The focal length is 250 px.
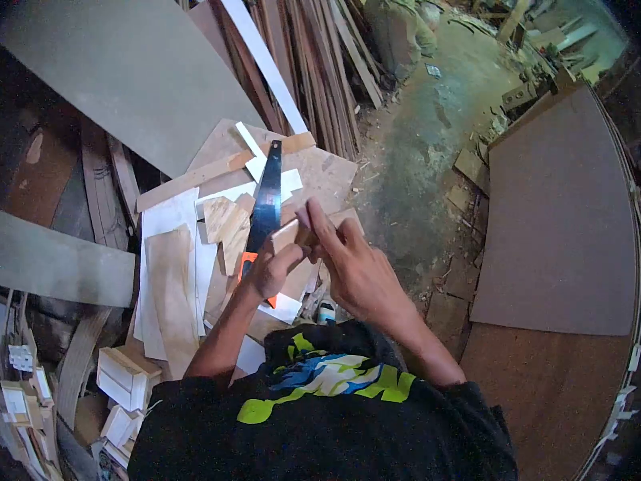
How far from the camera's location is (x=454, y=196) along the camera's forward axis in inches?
59.01

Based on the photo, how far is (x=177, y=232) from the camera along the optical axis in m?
0.644

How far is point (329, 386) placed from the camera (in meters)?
0.286

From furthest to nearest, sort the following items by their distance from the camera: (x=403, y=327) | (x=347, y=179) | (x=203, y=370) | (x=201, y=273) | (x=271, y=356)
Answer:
(x=347, y=179)
(x=201, y=273)
(x=271, y=356)
(x=203, y=370)
(x=403, y=327)

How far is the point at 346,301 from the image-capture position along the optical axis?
0.275 m

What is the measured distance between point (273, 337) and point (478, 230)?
1.500 metres

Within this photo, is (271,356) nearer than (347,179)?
Yes

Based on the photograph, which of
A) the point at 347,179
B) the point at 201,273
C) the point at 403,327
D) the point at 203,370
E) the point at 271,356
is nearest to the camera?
the point at 403,327

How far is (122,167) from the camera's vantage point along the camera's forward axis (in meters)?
0.613

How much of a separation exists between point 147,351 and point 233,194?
581 millimetres

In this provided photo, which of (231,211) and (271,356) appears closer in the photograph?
(271,356)

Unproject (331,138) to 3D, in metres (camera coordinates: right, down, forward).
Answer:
(0.071, -0.592, 1.342)

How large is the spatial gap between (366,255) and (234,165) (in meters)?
0.631

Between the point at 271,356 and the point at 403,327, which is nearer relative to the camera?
the point at 403,327

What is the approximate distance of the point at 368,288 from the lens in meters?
0.264

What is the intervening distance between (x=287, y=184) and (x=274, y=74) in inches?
21.54

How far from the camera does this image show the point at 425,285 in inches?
56.31

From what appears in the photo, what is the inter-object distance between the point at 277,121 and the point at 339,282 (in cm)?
114.7

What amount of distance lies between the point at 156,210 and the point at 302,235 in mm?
645

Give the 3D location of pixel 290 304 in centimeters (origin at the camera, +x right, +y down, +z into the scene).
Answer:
(-8.2, 18.1, 67.2)

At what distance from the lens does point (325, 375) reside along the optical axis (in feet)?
1.044

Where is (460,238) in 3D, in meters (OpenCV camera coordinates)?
(0.921, -0.015, 1.439)

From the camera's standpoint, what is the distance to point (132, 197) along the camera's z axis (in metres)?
0.675
